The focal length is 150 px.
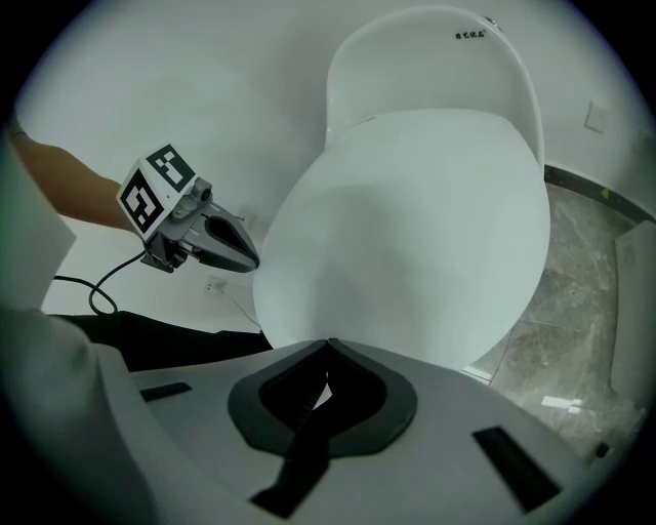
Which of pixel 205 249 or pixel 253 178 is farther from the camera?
pixel 253 178

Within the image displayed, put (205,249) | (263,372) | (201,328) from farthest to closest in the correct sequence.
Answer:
(201,328) > (205,249) > (263,372)

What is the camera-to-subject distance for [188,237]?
0.446 feet

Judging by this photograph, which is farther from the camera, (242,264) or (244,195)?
(244,195)

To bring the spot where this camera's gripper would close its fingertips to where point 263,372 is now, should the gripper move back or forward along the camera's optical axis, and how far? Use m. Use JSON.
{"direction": "back", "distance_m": 0.047}

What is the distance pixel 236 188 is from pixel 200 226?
20.81 inches

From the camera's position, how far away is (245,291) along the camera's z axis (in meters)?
0.68

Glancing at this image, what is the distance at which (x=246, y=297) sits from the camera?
2.266 feet

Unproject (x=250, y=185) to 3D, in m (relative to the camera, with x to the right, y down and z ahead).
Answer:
(-0.343, -0.337, 0.589)

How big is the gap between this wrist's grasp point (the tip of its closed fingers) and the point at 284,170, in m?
0.80

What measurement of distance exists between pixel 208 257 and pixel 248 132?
681 mm

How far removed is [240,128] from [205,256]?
67.7 cm

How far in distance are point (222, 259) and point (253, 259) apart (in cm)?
4.1

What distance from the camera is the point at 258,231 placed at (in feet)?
2.21

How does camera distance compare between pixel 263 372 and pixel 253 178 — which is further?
pixel 253 178

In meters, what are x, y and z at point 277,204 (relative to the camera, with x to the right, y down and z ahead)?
(-0.256, -0.283, 0.708)

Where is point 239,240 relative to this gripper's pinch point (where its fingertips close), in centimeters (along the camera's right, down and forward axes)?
(-11.7, -8.3, 8.7)

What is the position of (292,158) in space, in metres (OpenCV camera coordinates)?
(-0.189, -0.532, 0.693)

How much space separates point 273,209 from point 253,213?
0.10m

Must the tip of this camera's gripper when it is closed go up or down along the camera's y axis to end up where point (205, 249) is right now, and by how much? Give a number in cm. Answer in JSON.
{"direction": "up", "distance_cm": 6.8}

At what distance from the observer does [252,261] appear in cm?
19.6

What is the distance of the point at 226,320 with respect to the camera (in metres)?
0.63

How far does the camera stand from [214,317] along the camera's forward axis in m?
0.58

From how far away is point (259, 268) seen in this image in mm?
209

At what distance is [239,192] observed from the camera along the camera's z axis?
562mm

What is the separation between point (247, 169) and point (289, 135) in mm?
296

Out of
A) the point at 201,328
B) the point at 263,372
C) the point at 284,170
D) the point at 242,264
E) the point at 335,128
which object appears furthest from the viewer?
the point at 284,170
